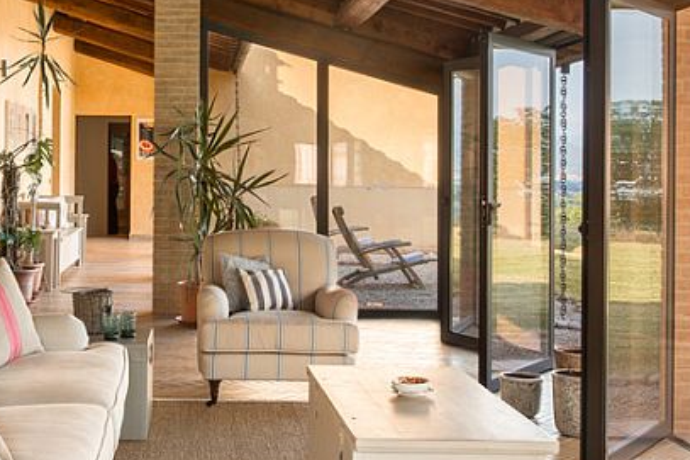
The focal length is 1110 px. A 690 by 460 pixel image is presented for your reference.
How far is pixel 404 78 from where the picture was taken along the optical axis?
9.59m

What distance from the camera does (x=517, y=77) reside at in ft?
25.2

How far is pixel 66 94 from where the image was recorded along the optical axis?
16868 mm

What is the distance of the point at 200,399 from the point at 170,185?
3304 mm

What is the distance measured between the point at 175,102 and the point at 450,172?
2.29 meters

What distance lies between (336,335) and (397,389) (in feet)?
7.33

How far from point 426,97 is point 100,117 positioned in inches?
376

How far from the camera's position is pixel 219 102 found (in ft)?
31.3

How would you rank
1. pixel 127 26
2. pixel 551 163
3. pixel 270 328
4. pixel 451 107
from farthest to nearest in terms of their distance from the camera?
pixel 127 26
pixel 451 107
pixel 551 163
pixel 270 328

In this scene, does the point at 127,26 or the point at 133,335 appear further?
the point at 127,26

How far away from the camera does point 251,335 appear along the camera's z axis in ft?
19.4

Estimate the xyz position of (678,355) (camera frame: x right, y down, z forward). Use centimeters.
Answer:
(130, 50, 456)

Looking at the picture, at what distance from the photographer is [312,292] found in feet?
21.4

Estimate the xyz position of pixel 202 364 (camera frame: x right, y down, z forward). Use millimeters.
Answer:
(-768, 724, 5915)

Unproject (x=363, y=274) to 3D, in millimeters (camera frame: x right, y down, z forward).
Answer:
(152, 385, 9691)

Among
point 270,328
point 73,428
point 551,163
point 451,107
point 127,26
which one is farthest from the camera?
point 127,26

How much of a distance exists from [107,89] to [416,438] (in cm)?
1547

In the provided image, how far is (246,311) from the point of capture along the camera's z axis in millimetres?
6283

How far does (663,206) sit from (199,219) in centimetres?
486

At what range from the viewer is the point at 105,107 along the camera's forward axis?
1779cm

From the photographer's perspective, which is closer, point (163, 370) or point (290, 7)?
point (163, 370)

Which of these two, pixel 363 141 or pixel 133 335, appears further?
pixel 363 141

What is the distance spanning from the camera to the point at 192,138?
887 centimetres
